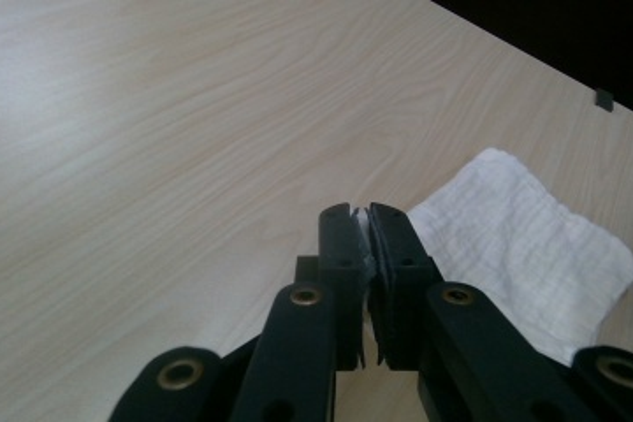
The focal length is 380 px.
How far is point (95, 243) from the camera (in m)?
0.199
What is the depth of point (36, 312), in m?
0.173
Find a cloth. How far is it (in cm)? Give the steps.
Position in the image: (509, 243)
Endpoints: (442, 188), (603, 315)
Size in the image = √((603 - 442)² + (315 - 188)²) = 205 px
Physical size ≈ 13.7 cm
Distance from the camera = focal length × physical size / size in the image = 380 × 13.7 / 205 = 25.4 cm
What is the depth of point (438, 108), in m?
0.358
